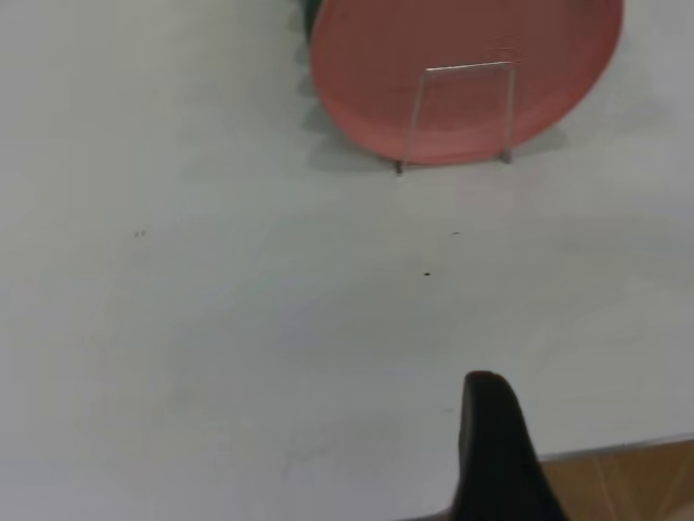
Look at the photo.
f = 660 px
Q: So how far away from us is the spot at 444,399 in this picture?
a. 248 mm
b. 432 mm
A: b
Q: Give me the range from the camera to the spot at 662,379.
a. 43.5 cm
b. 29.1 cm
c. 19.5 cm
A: a
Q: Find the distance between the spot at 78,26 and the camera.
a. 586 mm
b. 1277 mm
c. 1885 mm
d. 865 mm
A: a
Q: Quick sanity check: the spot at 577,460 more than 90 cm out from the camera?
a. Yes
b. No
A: b
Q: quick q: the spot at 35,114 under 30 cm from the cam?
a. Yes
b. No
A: b
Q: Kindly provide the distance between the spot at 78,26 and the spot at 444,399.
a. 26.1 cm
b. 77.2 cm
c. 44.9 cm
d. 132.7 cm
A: c
